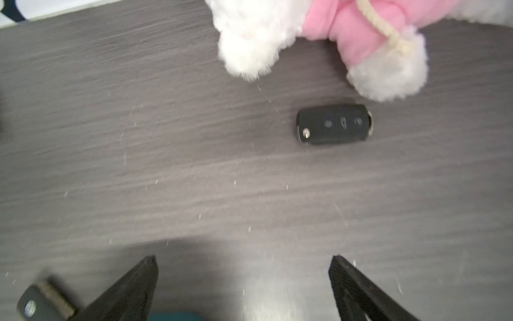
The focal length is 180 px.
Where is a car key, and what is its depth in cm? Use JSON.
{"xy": [337, 124], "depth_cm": 17.0}
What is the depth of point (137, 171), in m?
0.21
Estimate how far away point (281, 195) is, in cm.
18.4
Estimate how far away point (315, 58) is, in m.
0.19
